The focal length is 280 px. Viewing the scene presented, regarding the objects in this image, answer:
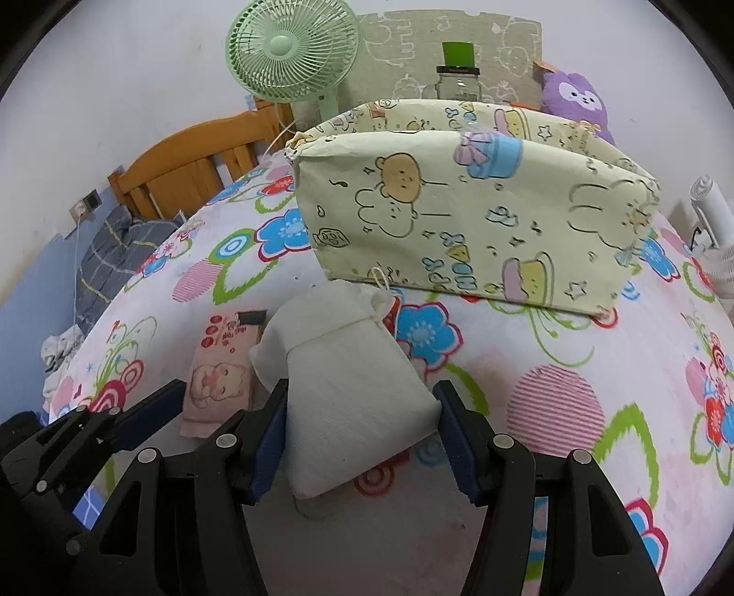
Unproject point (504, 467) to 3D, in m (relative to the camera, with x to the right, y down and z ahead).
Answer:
(0.038, 0.042, 0.062)

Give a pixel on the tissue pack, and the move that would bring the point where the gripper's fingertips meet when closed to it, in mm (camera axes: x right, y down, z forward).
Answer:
(220, 381), offset (-80, 0, 9)

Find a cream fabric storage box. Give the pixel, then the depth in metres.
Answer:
(459, 220), 0.122 metres

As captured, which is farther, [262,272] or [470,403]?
[262,272]

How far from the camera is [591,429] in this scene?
0.098 meters

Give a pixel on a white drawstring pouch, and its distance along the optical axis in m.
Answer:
(353, 390), 0.102 m

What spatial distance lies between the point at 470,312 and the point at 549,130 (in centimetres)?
18.7

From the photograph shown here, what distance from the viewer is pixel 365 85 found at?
0.455 meters

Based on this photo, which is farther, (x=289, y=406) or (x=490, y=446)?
(x=289, y=406)

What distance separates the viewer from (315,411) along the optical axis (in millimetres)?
98

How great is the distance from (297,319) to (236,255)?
0.162 metres

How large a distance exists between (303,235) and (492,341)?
7.10 inches

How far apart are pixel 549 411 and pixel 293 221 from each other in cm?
26.2

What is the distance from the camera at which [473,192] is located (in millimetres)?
109

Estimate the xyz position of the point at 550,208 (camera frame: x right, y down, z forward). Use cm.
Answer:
(8.3, -4.8, 10.1)

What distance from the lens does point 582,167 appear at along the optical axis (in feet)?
0.260

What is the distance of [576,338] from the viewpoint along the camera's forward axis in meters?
0.133

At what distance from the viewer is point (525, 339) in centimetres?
14.0

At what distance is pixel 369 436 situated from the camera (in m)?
0.095

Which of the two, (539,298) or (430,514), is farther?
(539,298)
